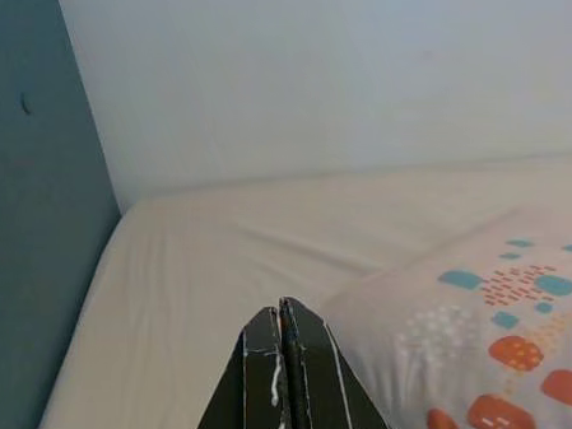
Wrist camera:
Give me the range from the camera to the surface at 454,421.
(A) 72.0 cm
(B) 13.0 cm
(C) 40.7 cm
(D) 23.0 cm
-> (C)
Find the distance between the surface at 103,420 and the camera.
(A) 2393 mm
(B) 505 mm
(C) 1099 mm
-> (B)
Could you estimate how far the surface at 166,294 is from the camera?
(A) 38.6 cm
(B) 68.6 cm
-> (B)
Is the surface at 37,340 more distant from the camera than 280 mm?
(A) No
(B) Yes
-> (B)
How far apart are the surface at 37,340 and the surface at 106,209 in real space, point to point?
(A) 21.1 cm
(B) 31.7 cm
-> (B)
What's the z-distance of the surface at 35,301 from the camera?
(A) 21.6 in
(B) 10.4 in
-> (A)
